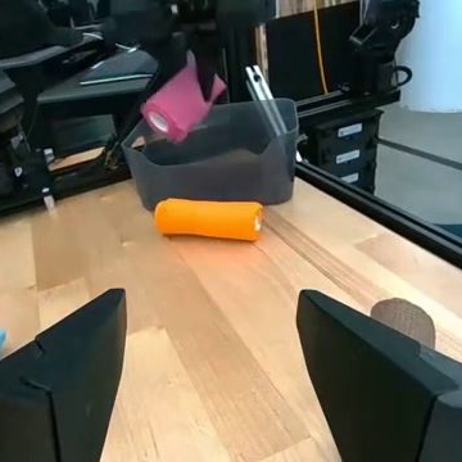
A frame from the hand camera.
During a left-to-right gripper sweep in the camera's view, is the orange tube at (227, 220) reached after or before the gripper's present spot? After.
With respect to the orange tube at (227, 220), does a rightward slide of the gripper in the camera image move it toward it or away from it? Toward it.
